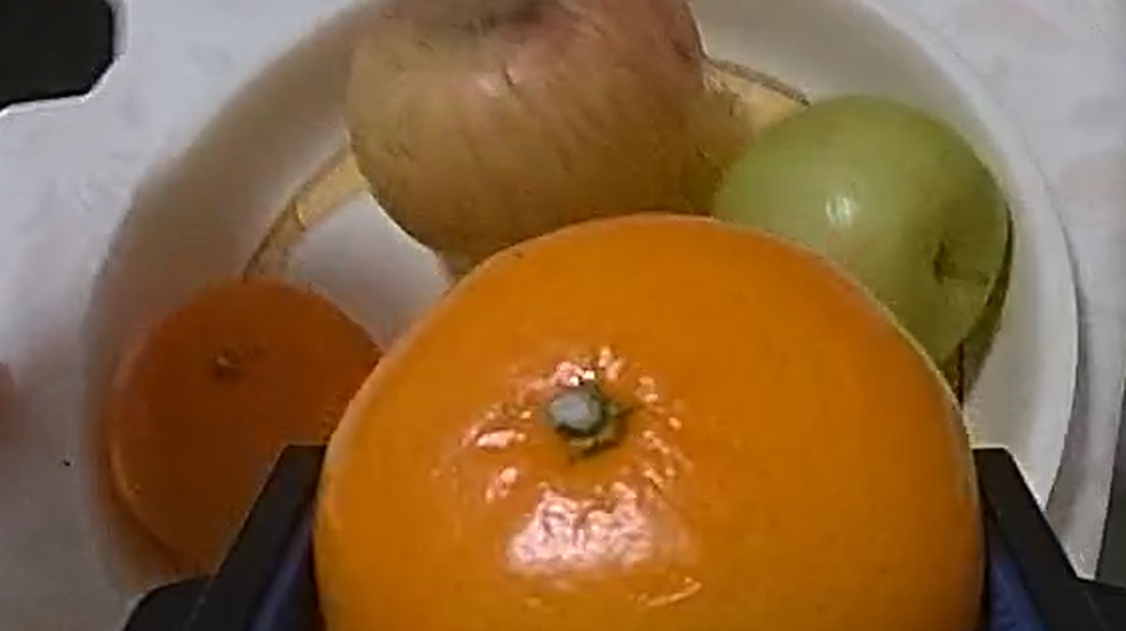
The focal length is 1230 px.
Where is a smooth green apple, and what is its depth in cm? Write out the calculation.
Pixel: (875, 206)
Opposite edges: (771, 126), (1006, 294)
Size in pixels = √((1006 − 771)² + (294 − 126)²) = 289 px
Physical size ≈ 5.3 cm
Depth = focal length × physical size / size in pixels = 1230 × 5.3 / 289 = 22.6 cm
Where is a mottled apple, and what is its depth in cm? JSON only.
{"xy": [527, 86], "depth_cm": 21.9}
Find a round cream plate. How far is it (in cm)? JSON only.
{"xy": [218, 186], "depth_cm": 27.3}
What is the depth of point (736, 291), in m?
0.097
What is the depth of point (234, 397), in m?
0.210
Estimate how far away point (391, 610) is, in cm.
8.8
